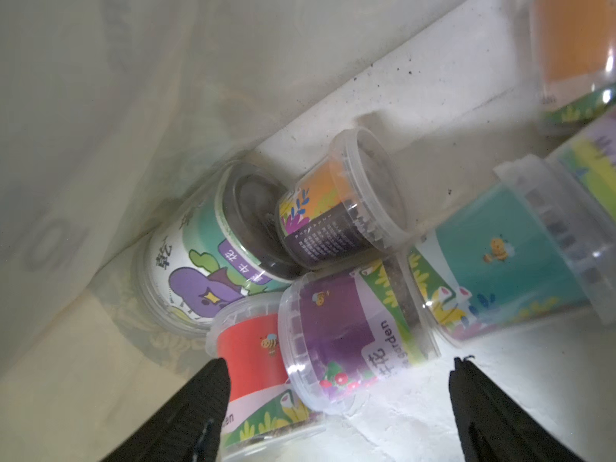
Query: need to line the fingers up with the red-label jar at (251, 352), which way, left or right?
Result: It's left for the red-label jar at (251, 352).
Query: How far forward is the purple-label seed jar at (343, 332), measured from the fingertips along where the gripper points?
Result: Approx. 2 cm.
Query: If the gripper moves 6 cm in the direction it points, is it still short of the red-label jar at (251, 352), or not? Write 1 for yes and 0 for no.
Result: 0
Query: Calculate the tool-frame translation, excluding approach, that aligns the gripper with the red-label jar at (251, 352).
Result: It's 4 cm left and 2 cm down.
